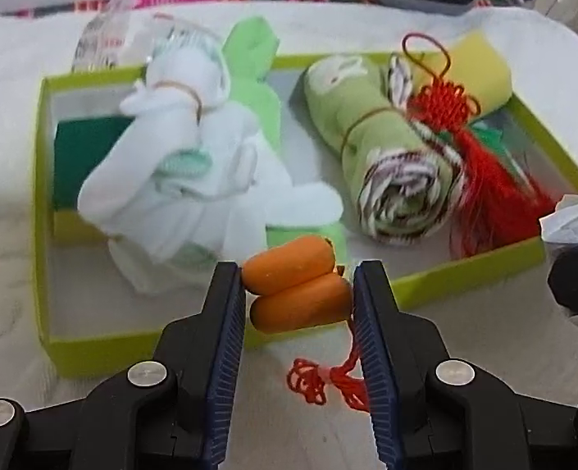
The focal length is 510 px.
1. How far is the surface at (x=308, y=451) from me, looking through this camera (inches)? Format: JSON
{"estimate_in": 7.2}
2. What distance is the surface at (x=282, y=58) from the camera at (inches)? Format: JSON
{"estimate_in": 10.7}
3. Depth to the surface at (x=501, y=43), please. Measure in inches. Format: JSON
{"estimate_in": 15.9}
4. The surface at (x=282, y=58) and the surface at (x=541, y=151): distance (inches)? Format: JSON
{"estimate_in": 6.6}
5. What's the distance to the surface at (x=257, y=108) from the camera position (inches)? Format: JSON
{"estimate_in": 10.0}
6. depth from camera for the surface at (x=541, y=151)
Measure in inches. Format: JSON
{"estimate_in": 10.9}
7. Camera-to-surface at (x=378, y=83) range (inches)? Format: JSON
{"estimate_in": 10.2}
